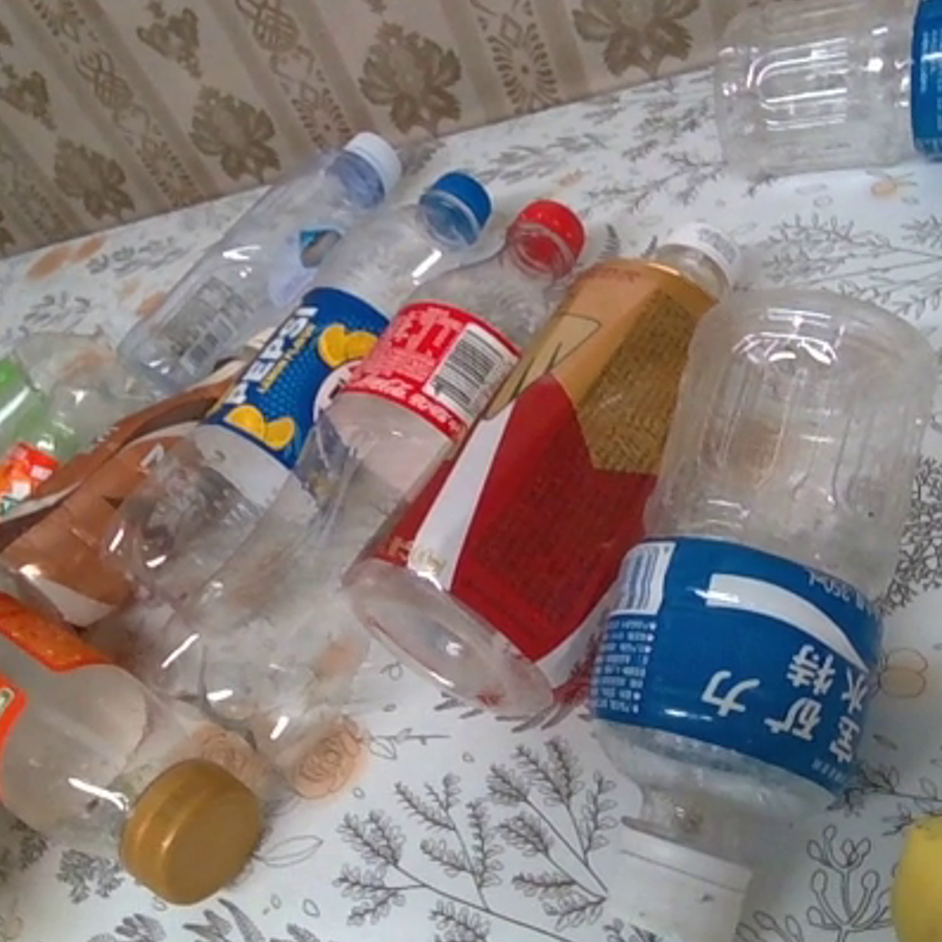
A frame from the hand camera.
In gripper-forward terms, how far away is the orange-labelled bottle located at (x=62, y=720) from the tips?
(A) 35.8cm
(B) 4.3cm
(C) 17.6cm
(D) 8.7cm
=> (C) 17.6cm
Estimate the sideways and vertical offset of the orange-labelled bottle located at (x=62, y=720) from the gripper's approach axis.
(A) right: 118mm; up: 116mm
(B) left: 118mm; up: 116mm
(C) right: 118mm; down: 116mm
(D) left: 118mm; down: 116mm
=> (D) left: 118mm; down: 116mm
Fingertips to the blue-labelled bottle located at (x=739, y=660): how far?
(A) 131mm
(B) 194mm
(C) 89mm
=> (A) 131mm
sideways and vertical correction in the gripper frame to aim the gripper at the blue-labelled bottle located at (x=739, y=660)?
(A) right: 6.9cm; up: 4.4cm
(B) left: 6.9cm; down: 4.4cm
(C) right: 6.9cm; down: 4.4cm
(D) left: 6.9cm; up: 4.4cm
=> (C) right: 6.9cm; down: 4.4cm
